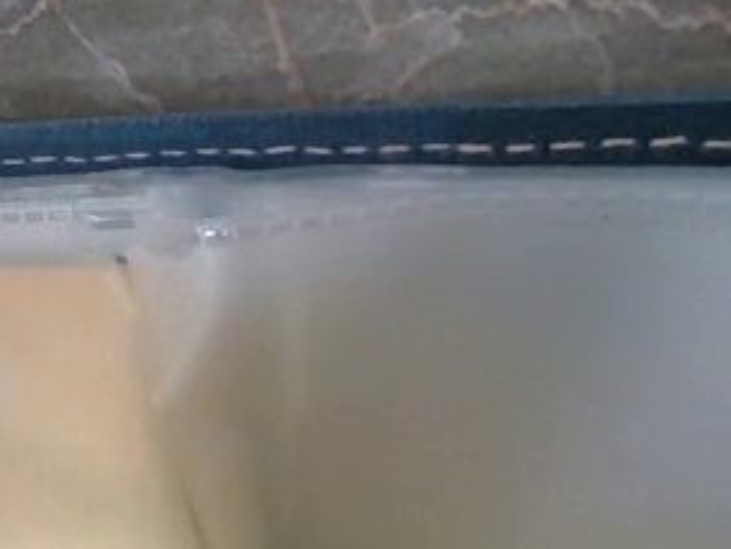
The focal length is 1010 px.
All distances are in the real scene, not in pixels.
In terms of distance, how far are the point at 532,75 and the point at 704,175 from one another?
0.013 metres

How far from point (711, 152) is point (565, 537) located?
1.22 inches

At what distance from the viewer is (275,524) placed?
0.281 feet

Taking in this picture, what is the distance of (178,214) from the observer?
78 millimetres

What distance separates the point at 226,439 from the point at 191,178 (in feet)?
0.073

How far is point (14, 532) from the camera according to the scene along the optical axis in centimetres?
9.5

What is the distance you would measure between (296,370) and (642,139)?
0.032 metres

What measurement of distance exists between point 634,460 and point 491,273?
0.017 m

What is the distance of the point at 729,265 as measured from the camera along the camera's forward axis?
68mm

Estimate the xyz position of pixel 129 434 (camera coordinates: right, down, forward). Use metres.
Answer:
(-0.021, 0.014, 0.086)

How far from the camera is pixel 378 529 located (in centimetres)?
8.3

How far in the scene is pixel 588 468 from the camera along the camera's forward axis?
7.5 centimetres

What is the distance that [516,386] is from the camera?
75mm

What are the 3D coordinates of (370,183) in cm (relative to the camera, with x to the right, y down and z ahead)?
(0.0, -0.7, 7.5)

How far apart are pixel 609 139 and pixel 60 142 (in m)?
0.044

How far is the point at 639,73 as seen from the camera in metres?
0.068

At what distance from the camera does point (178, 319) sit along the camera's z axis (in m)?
0.081

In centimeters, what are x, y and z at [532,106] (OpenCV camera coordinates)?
(1.1, -1.1, 7.0)
